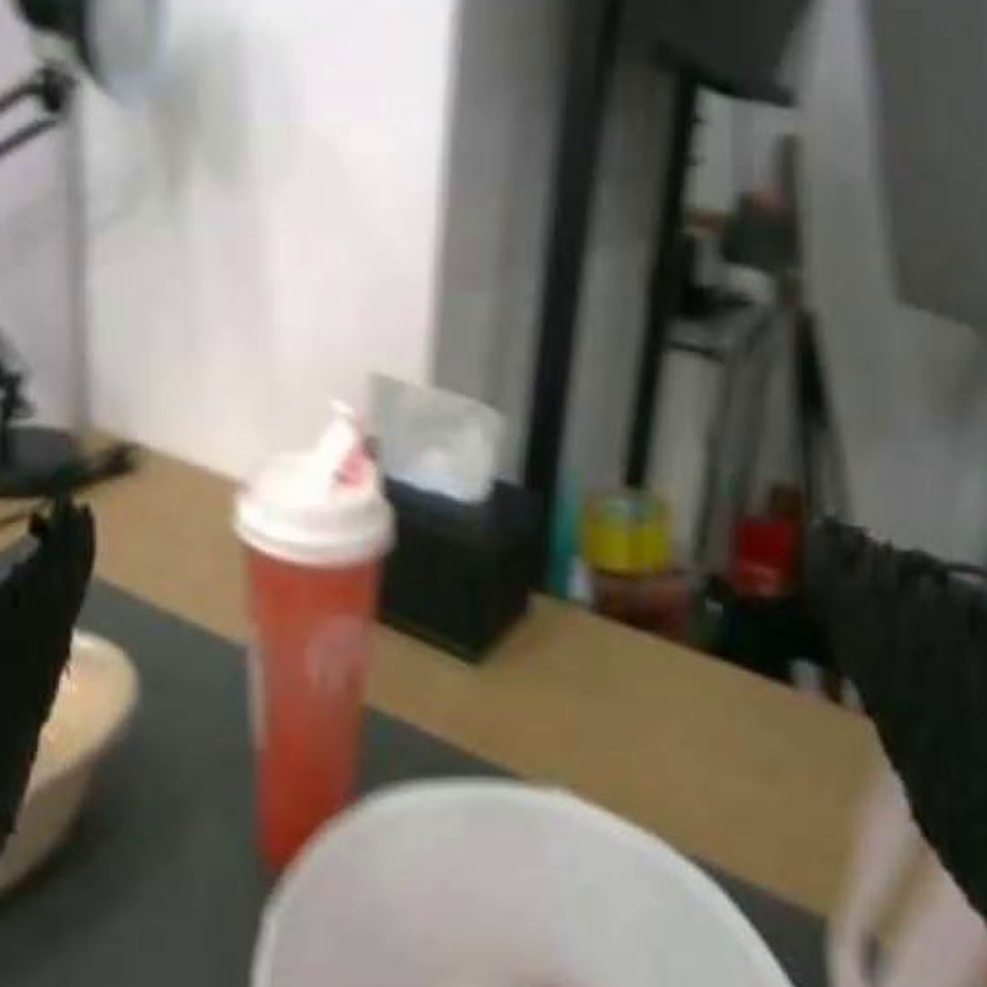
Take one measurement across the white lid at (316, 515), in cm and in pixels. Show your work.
Physical size ≈ 7.0 cm
Opposite edges: (272, 554), (373, 466)
Size in the image = √((373 - 272)² + (554 - 466)²) = 134 px
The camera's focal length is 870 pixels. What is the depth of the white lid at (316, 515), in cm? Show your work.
Distance from the camera = focal length × physical size / size in the image = 870 × 7.0 / 134 = 45.4 cm
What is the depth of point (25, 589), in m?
0.106
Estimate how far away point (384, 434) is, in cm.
81.6
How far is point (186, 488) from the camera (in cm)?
102.9
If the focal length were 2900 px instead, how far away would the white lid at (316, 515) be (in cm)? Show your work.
Distance from the camera = focal length × physical size / size in the image = 2900 × 7.0 / 134 = 151.5 cm
